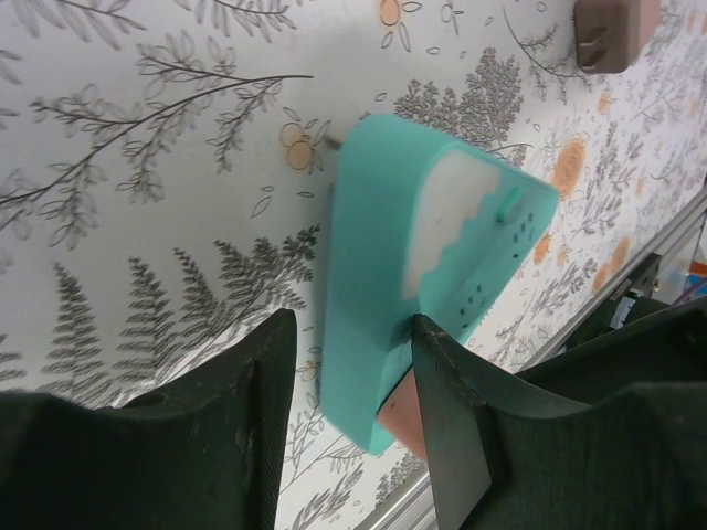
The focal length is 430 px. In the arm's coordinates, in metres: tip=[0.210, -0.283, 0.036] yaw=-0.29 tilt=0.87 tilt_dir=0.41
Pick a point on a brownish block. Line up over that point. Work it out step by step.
Brownish block: at (613, 33)
Where the gripper would land: (352, 320)
Offset right in the picture ≈ 0.183 m
Offset up in the picture ≈ 0.105 m
Picture right, in the arm's axes = (cos(yaw), sin(yaw)) = (cos(-0.29), sin(-0.29)) = (0.958, -0.286)
Picture up, in the arm's axes = (-sin(yaw), cos(yaw)) = (0.286, 0.958)
Move = offset right × picture right + offset up × picture up = 0.183 × (0.958, -0.286) + 0.105 × (0.286, 0.958) = (0.205, 0.048) m
Goal = tip + move = (0.210, -0.283) + (0.205, 0.048) = (0.415, -0.235) m
Distance to move = √(0.205² + 0.048²) = 0.211 m
Lined up before moving (within 0.02 m)? 0.211 ≥ 0.02, so no
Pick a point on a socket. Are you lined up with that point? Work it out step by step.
Socket: at (376, 277)
Where the gripper would land: (352, 320)
Offset right in the picture ≈ 0.002 m
Offset up in the picture ≈ 0.018 m
Picture right, in the arm's axes = (cos(yaw), sin(yaw)) = (cos(-0.29), sin(-0.29)) = (0.958, -0.286)
Picture up, in the arm's axes = (-sin(yaw), cos(yaw)) = (0.286, 0.958)
Move = offset right × picture right + offset up × picture up = 0.002 × (0.958, -0.286) + 0.018 × (0.286, 0.958) = (0.007, 0.017) m
Goal = tip + move = (0.210, -0.283) + (0.007, 0.017) = (0.217, -0.266) m
Distance to move = √(0.007² + 0.017²) = 0.018 m
Lined up (within 0.02 m)? 0.018 < 0.02, so yes
